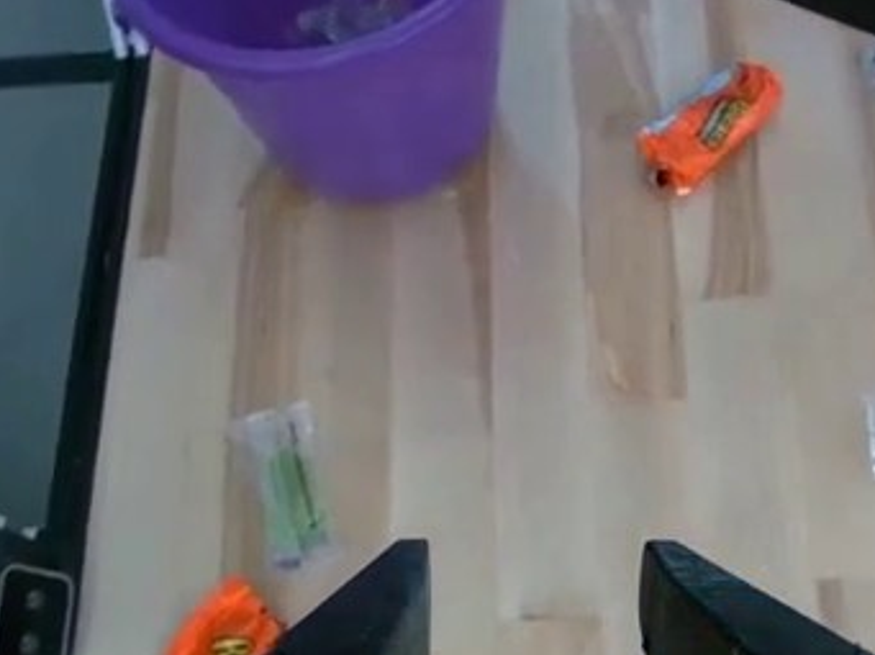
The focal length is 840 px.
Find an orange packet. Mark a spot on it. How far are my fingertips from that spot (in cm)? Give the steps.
Where the fingertips would meet: at (560, 593), depth ≈ 10.9 cm
Orange packet: at (683, 145), depth ≈ 39.0 cm
Forward = object depth − fingertip depth = 39.0 − 10.9 = 28.1 cm
Right of the fingertips ≈ 8.5 cm
Down from the fingertips ≈ -16.2 cm
Straight-line distance = √(forward² + right² + down²) = √(28.1² + 8.5² + (-16.2)²) = 33.5 cm
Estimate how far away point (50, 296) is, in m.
1.413
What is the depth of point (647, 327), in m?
0.380
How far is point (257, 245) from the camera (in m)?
0.414
